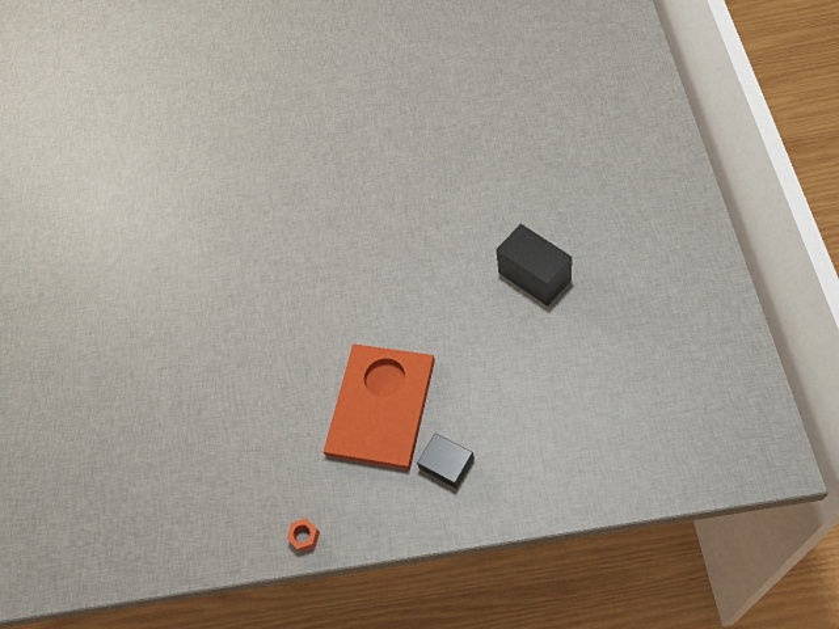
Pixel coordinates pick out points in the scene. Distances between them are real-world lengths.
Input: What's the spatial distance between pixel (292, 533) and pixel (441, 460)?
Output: ~19 cm
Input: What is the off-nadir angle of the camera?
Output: ~29°
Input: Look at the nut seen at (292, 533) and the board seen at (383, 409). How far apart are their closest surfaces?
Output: ~8 cm
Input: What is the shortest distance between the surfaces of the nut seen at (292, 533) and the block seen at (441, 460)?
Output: ~14 cm
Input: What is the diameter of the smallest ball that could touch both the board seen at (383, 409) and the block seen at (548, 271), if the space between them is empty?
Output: ~15 cm
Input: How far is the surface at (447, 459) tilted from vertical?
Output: ~90°
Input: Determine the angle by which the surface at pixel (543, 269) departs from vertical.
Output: ~90°
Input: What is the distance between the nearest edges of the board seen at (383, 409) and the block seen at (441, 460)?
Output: ~1 cm
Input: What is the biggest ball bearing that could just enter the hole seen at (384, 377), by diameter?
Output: ~5 cm
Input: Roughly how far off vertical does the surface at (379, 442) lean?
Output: ~90°
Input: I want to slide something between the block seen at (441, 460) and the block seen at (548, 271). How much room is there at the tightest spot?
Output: ~23 cm
